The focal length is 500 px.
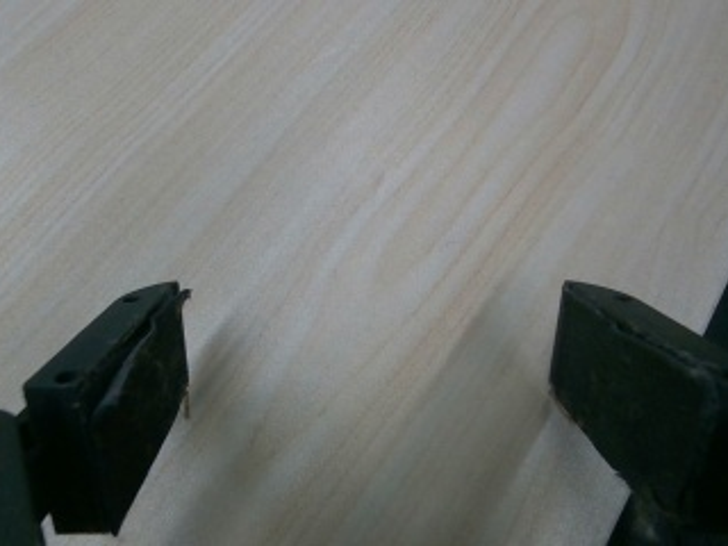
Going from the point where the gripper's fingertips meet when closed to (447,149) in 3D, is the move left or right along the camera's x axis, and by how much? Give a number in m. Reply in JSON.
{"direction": "right", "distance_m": 0.020}

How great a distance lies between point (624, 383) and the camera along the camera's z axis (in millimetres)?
77

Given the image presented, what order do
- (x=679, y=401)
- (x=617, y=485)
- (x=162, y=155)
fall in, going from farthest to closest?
(x=162, y=155) → (x=617, y=485) → (x=679, y=401)

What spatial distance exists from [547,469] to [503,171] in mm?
72

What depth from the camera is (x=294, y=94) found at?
136 mm

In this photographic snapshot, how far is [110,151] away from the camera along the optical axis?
12.8 centimetres

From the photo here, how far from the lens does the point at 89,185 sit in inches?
4.92

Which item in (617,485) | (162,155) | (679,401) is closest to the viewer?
(679,401)

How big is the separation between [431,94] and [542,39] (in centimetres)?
3.8

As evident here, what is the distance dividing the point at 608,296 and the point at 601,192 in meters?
0.05

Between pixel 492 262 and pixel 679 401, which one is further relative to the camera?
pixel 492 262

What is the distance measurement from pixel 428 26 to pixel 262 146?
0.06m

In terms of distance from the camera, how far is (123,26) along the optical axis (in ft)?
0.46

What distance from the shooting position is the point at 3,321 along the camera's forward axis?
113 mm

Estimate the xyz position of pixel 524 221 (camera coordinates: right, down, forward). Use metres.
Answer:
(0.040, -0.013, 0.127)

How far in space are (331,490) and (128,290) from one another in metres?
0.07

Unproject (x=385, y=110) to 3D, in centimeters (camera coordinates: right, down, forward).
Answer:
(0.6, -4.4, 13.5)

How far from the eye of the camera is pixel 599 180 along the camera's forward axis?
131 mm

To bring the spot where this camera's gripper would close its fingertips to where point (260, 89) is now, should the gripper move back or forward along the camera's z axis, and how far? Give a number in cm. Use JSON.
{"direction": "forward", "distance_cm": 2.2}

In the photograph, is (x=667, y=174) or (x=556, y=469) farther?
(x=667, y=174)

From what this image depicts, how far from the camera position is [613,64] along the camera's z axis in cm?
14.3

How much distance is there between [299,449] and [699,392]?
0.07 metres

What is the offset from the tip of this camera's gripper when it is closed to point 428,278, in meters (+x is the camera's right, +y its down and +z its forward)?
(0.014, -0.006, 0.007)

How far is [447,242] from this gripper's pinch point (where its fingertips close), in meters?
0.03

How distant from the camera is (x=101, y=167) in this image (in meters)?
0.13

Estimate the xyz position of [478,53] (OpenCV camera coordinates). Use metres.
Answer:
(0.032, -0.062, 0.143)

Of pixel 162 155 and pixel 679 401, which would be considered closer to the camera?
pixel 679 401
